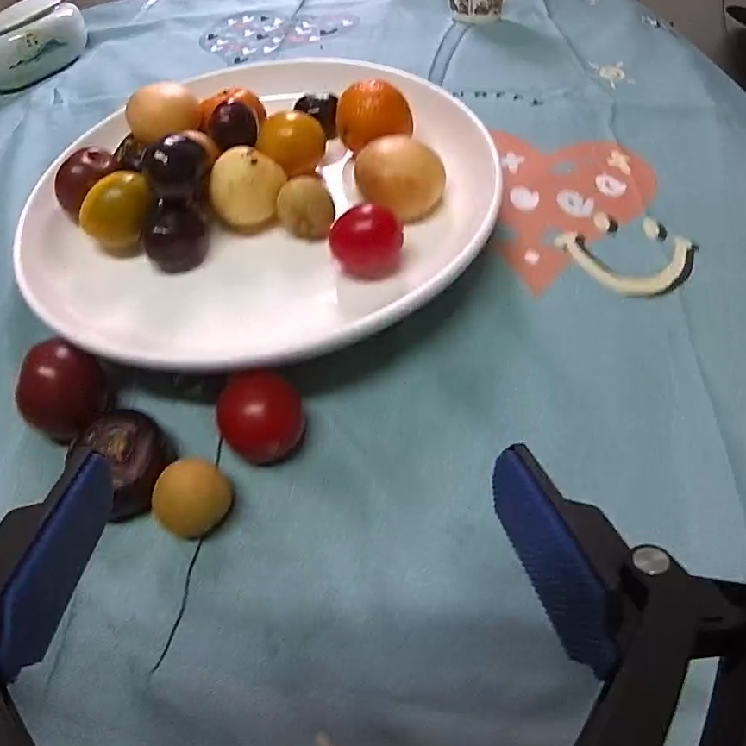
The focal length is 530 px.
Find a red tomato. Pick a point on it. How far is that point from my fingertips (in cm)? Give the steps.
Where the fingertips would meet: at (310, 456), depth ≈ 12.9 cm
Red tomato: at (367, 235), depth ≈ 22.2 cm
Forward = object depth - fingertip depth = 22.2 - 12.9 = 9.3 cm
Right of the fingertips ≈ 2.5 cm
Down from the fingertips ≈ -6.9 cm
Distance = sqrt(forward^2 + right^2 + down^2) = sqrt(9.3^2 + 2.5^2 + (-6.9)^2) = 11.8 cm
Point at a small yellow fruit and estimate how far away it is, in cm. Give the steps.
Location: (191, 499)
Edges: (163, 470), (218, 525)
Size in pixels = sqrt((218 - 163)^2 + (525 - 470)^2) = 78 px
Real size ≈ 2.6 cm
Distance = focal length * real size / size in pixels = 530 * 2.6 / 78 = 17.7 cm
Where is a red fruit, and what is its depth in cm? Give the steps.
Location: (258, 406)
Edges: (250, 372), (269, 462)
Size in pixels = sqrt((269 - 250)^2 + (462 - 372)^2) = 92 px
Real size ≈ 3.2 cm
Distance = focal length * real size / size in pixels = 530 * 3.2 / 92 = 18.4 cm
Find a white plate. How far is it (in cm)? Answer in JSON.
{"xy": [267, 297], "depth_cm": 23.7}
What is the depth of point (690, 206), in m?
0.244
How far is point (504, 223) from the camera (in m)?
0.259
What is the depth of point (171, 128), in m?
0.279
